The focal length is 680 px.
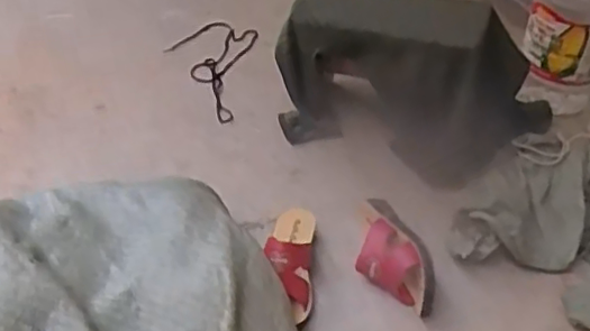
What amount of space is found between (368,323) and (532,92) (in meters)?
0.660

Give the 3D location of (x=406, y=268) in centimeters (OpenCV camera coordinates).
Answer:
(15.8, 14.9, 100.4)

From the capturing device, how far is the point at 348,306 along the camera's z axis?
101.9 cm

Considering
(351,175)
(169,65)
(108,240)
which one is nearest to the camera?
(108,240)

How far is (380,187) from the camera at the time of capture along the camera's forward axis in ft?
3.774

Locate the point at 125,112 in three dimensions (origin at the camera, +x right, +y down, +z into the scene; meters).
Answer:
(-0.357, -0.111, 1.390)

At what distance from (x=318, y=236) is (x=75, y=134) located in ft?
1.958

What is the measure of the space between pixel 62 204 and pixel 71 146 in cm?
46.9

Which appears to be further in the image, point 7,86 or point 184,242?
point 7,86

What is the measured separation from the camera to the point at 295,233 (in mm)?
1069

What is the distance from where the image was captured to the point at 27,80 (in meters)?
1.426

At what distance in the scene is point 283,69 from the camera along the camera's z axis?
125.1 cm

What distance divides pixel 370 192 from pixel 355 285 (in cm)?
18.9

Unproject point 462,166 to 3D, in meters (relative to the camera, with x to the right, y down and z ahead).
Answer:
(0.312, 0.002, 1.318)

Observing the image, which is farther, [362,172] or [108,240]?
[362,172]

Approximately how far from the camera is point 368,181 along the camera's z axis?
1.176 metres

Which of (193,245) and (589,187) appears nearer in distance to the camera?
(193,245)

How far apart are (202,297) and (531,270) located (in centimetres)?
51.6

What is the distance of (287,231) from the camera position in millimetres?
1078

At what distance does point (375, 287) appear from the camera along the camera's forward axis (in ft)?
3.415

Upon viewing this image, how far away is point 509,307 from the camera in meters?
1.022

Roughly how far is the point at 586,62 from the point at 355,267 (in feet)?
2.141

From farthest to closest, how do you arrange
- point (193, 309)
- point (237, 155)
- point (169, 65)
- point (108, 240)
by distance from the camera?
1. point (169, 65)
2. point (237, 155)
3. point (108, 240)
4. point (193, 309)
